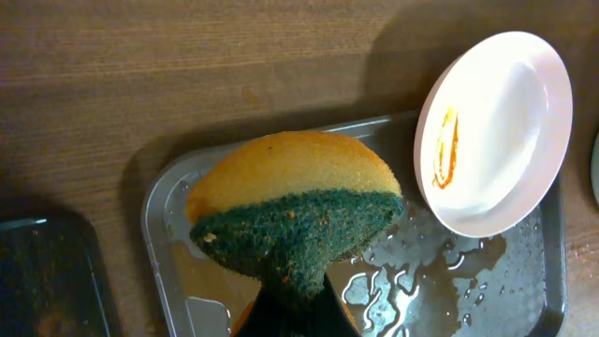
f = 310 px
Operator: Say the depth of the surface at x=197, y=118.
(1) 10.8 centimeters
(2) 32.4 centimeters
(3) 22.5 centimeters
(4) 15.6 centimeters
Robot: (3) 22.5 centimeters
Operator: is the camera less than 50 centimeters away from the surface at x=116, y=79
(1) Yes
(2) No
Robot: (1) Yes
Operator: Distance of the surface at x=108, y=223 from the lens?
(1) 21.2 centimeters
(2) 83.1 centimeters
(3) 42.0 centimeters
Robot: (1) 21.2 centimeters
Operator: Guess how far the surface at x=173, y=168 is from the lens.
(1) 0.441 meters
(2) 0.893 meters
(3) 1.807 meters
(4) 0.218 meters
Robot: (4) 0.218 meters
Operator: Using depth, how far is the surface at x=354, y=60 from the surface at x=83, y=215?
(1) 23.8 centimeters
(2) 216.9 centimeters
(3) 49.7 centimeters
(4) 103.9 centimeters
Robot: (1) 23.8 centimeters
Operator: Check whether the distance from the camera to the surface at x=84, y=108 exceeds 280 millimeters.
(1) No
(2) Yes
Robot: (1) No
